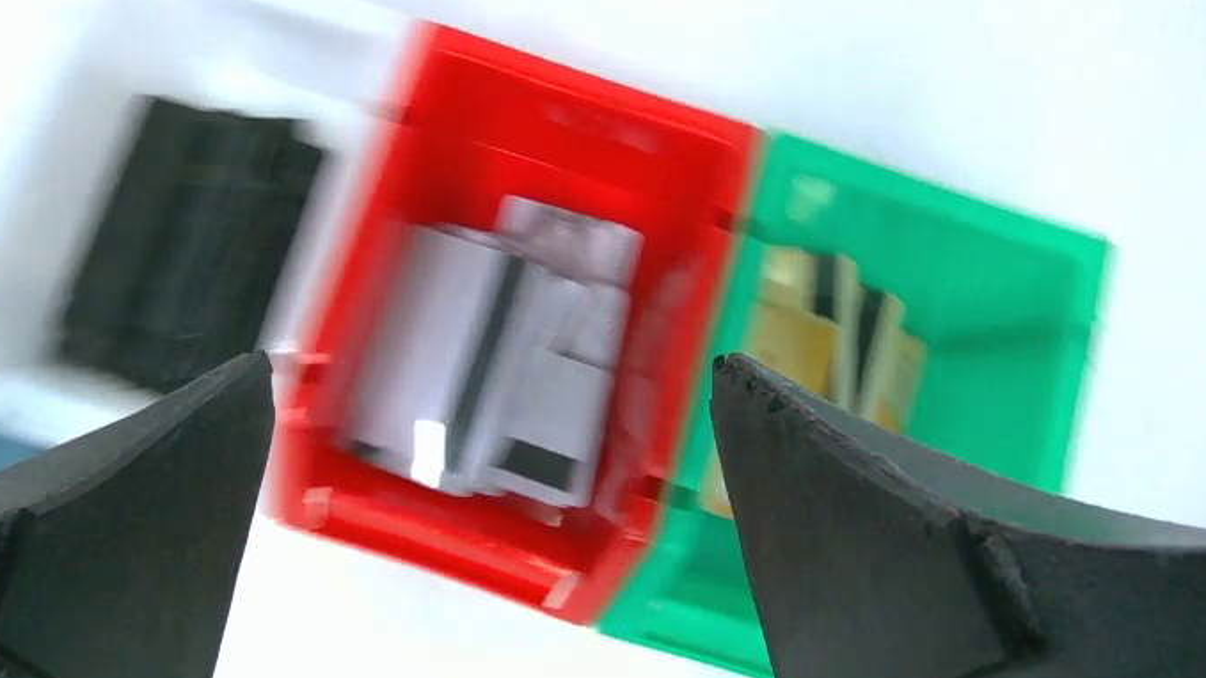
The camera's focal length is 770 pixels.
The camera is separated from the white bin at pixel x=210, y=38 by 12 in.
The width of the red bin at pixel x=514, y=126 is 5 in.
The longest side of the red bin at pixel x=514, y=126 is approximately 7 in.
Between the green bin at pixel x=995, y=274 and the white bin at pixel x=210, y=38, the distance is 12 in.
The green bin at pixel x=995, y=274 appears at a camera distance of 11 in.
